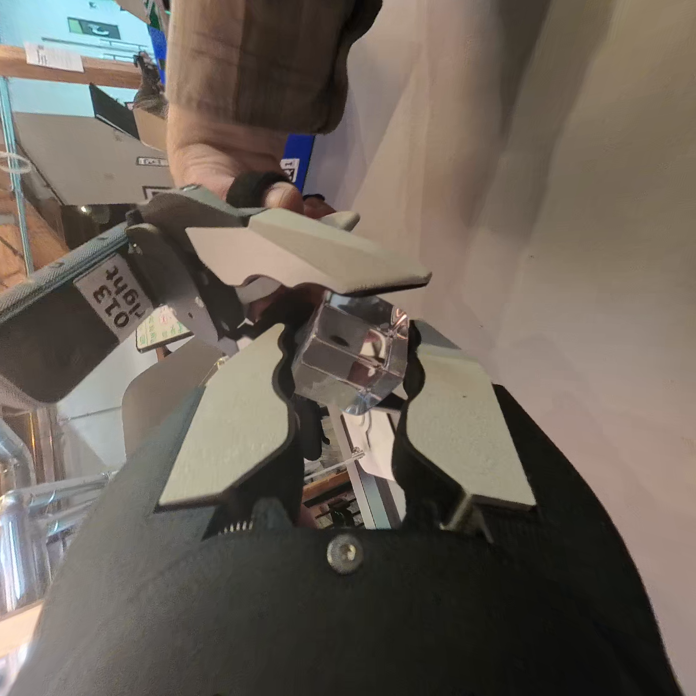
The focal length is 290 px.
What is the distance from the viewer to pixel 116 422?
3.869 m

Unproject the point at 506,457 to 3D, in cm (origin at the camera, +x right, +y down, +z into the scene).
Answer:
(3.7, 2.6, 6.9)

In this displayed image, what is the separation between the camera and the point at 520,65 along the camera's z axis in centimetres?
15.5

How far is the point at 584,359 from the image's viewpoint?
6.31 inches

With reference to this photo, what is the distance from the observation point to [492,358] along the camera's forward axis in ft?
0.702

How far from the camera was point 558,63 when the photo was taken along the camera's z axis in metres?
0.141

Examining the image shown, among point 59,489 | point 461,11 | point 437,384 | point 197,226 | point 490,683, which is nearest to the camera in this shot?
point 490,683

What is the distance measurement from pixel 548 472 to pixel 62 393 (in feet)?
0.610

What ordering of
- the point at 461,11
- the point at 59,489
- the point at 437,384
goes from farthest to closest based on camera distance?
the point at 59,489 > the point at 461,11 > the point at 437,384

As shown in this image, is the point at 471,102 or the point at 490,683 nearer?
the point at 490,683

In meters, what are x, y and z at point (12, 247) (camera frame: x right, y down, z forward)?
(-4.277, -1.279, 3.788)

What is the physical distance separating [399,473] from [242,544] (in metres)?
0.041

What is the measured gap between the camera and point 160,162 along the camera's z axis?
3069 millimetres

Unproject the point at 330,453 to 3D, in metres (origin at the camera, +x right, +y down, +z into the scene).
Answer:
(-0.201, 1.266, 3.509)

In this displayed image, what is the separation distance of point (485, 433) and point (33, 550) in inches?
136.79

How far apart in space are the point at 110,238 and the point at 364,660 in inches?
8.16

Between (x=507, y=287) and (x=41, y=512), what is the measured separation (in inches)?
149.07

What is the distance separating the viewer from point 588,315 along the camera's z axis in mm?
154

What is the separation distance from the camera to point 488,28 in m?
0.165

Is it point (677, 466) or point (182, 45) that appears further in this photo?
point (182, 45)

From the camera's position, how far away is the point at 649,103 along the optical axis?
0.118m

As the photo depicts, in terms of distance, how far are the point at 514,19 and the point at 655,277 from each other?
15.0 cm

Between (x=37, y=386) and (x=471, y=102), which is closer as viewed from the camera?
(x=37, y=386)
